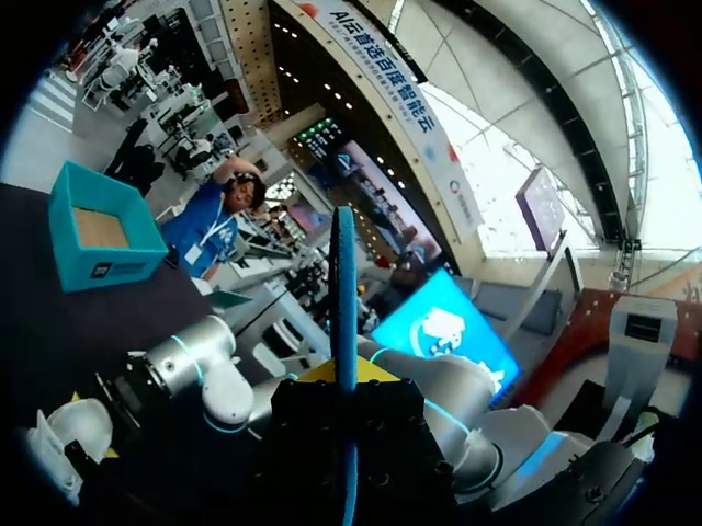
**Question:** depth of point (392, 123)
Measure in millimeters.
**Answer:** 5971

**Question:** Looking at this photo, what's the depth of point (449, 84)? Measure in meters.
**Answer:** 4.925

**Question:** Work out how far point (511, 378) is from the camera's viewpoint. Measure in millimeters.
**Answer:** 1213

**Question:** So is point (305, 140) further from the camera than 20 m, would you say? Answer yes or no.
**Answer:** No.

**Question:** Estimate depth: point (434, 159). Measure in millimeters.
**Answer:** 6439

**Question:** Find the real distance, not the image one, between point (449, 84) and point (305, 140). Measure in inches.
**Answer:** 207.7

